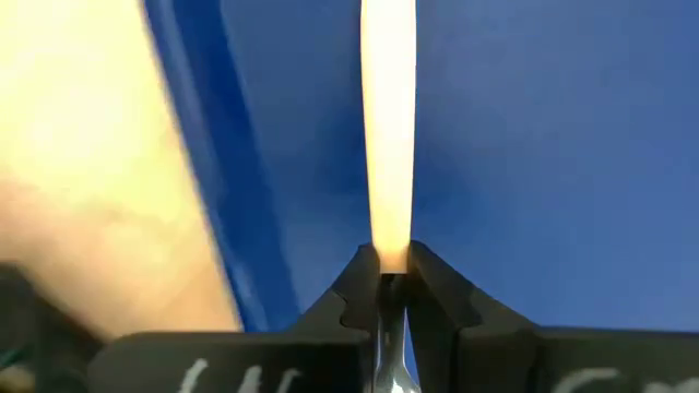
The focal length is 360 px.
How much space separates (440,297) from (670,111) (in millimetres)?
150

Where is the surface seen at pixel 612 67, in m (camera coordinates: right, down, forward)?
(0.106, -0.053, 0.141)

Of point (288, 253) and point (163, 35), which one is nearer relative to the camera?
point (163, 35)

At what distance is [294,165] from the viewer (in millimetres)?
147

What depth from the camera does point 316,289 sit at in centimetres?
15.8

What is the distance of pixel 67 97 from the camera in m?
0.15

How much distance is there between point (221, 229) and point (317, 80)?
2.82 inches

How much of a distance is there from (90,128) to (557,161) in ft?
0.66

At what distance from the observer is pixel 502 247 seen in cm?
15.8

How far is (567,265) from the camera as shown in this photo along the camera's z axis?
0.16 metres

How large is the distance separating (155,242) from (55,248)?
0.151 feet

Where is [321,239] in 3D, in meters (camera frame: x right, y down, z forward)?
(-0.013, 0.018, 0.154)

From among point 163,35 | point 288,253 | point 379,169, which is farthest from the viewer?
point 288,253

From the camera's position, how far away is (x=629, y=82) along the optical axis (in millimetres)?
143

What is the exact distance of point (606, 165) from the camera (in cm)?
15.0

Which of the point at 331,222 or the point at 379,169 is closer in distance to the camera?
the point at 379,169

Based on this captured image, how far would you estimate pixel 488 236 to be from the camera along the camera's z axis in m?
0.16
